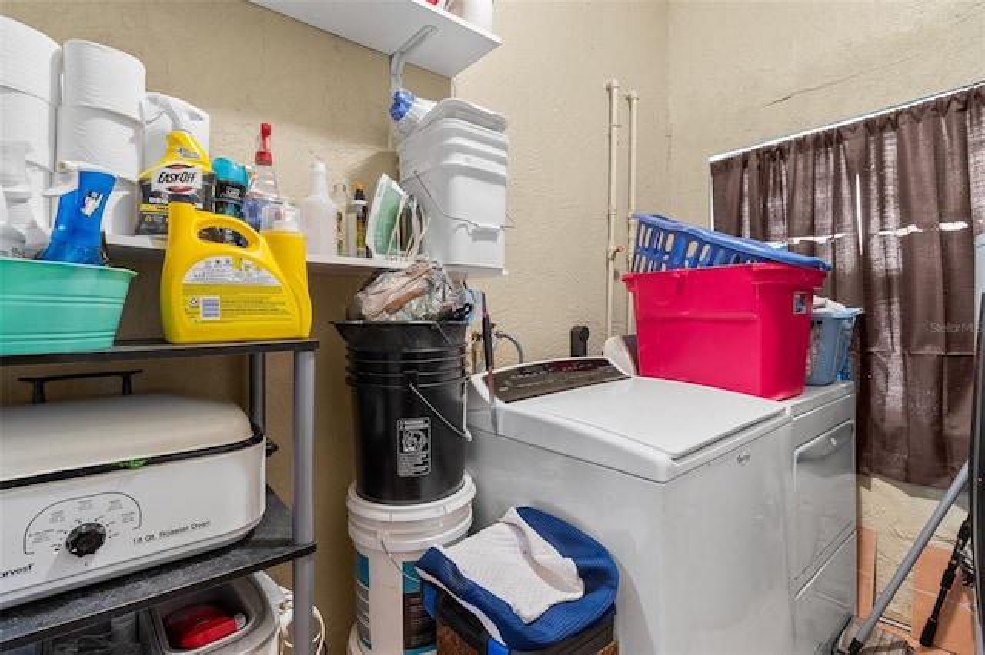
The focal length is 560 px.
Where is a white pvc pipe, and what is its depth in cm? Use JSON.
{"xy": [611, 209], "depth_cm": 192.6}
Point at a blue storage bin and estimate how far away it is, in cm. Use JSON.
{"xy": [702, 248], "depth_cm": 141.8}
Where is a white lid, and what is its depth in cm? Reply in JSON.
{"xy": [628, 423], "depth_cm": 108.3}
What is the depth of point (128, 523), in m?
0.781
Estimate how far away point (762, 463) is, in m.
1.144
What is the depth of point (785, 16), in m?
1.837
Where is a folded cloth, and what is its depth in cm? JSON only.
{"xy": [527, 578], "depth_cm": 96.2}
